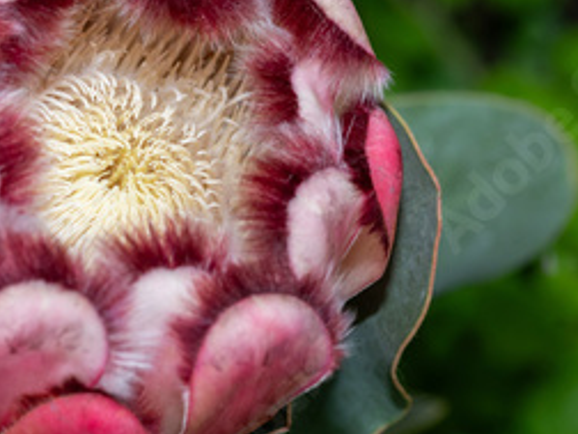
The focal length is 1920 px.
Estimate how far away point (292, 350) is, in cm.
26.3
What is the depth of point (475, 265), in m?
0.379
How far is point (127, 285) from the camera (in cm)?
27.0
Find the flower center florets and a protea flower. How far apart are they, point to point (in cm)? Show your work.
Flower center florets: at (136, 132), depth ≈ 29.9 cm
Protea flower: at (99, 205), depth ≈ 29.2 cm
Gap across the image ≈ 1.3 cm
Depth gap = 29.9 − 29.2 = 0.7 cm
Total distance = √(gap across the image² + depth gap²) = √(1.3² + 0.7²) = 1.5 cm
